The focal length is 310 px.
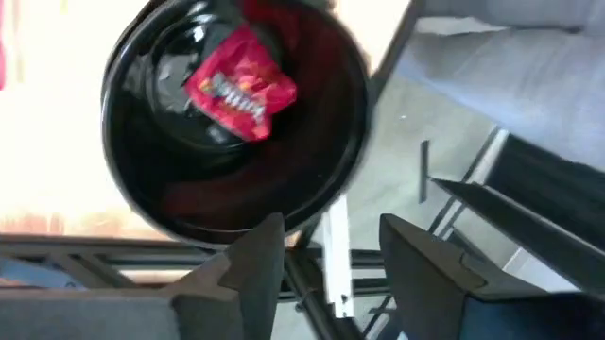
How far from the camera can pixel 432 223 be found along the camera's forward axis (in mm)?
2107

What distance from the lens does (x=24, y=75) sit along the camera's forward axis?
19.7 centimetres

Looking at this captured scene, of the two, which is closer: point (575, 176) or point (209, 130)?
point (209, 130)

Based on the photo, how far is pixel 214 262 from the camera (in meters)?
0.070

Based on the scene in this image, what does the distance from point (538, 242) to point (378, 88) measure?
1.363 m

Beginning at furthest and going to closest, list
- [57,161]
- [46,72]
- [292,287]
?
1. [292,287]
2. [57,161]
3. [46,72]

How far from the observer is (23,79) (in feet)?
0.650

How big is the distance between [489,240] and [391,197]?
0.776 metres

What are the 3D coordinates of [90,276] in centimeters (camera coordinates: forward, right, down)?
(23.8, -16.9, 8.1)

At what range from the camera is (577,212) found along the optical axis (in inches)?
59.51

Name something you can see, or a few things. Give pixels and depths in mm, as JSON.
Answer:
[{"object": "black bucket", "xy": [321, 179], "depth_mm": 211}]

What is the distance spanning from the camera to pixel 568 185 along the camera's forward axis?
61.68 inches

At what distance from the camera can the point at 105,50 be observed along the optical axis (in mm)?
209

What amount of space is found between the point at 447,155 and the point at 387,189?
0.436 metres

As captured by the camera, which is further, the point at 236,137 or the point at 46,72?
the point at 236,137

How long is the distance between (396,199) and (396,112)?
1.852 feet

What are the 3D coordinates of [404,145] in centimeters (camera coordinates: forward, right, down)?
(162.2, 52.4, -14.3)

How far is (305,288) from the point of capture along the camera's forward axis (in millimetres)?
319
